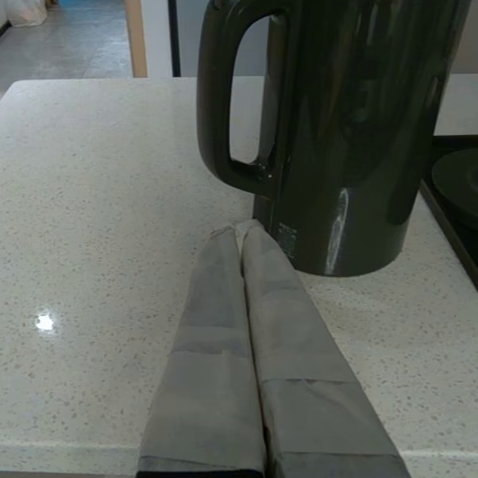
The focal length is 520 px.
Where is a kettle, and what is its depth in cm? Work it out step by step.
Position in the image: (350, 124)
Endpoints: (197, 129), (434, 129)
Apparent size = 434 − 197 = 237 px
Actual size ≈ 17.2 cm
Distance from the camera = focal length × actual size ÷ apparent size = 520 × 17.2 ÷ 237 = 37.7 cm
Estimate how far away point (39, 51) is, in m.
3.94
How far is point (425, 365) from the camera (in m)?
0.38
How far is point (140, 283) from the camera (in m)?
0.46
